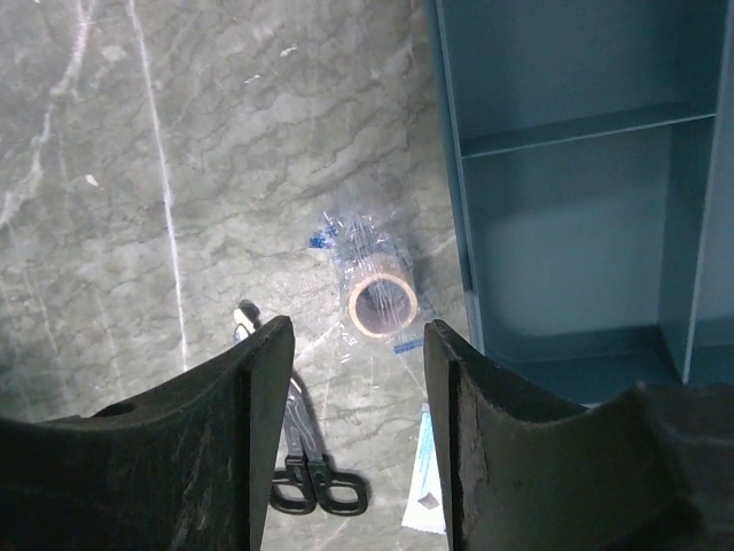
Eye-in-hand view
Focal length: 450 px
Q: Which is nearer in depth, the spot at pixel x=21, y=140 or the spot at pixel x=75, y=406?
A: The spot at pixel x=21, y=140.
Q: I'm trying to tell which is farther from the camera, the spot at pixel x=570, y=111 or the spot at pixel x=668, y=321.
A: The spot at pixel x=668, y=321.
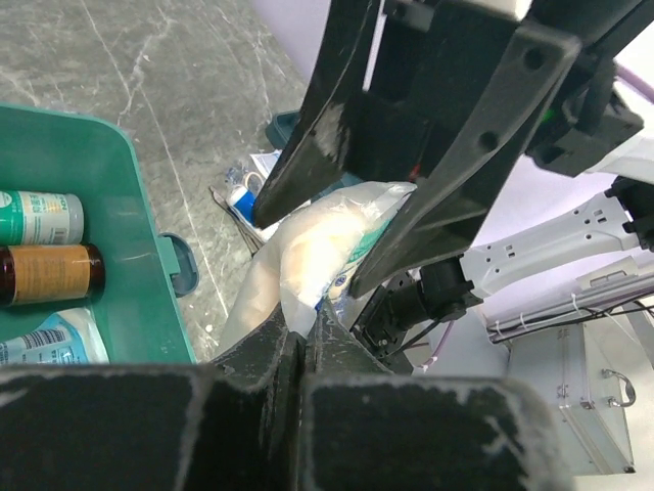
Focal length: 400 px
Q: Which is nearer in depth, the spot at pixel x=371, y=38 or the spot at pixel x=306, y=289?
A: The spot at pixel x=306, y=289.
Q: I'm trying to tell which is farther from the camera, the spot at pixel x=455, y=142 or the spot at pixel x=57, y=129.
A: The spot at pixel x=57, y=129.
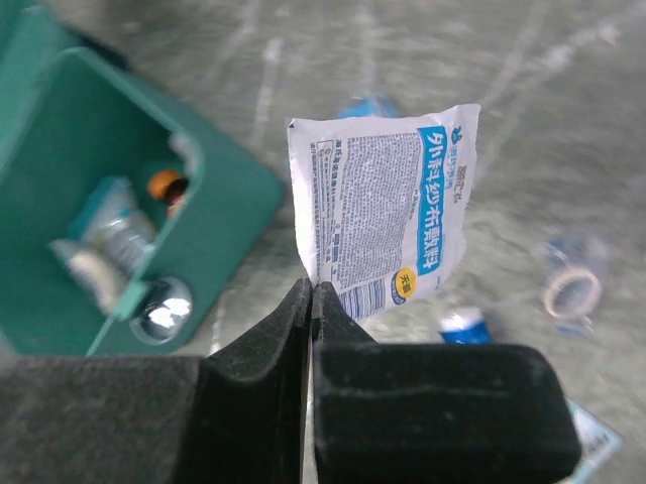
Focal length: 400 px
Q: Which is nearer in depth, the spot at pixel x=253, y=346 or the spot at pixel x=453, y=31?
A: The spot at pixel x=253, y=346.
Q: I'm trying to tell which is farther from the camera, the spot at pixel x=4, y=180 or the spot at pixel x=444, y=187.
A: The spot at pixel x=4, y=180.
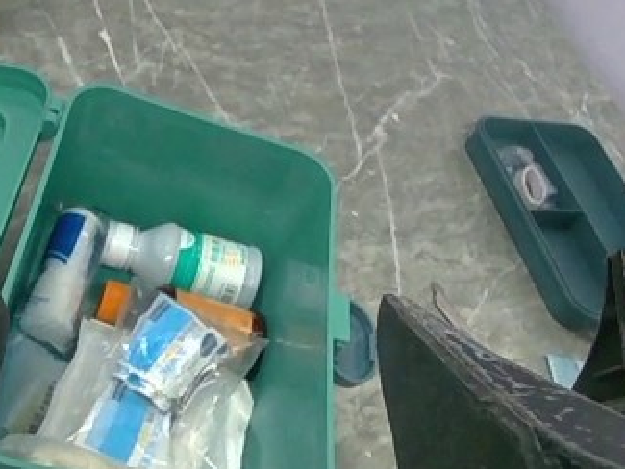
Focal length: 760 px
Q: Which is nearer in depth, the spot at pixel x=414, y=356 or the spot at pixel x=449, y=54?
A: The spot at pixel x=414, y=356.
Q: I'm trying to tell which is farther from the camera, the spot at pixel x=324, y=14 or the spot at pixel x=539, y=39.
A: The spot at pixel x=539, y=39.
